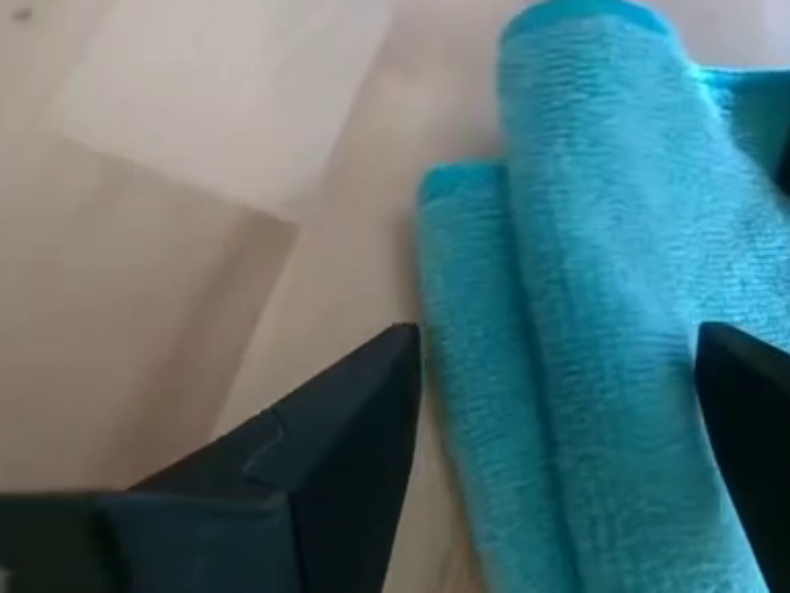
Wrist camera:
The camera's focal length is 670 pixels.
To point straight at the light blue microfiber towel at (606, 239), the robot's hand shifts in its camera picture up.
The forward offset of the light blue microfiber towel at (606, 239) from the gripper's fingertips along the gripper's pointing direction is 1cm.
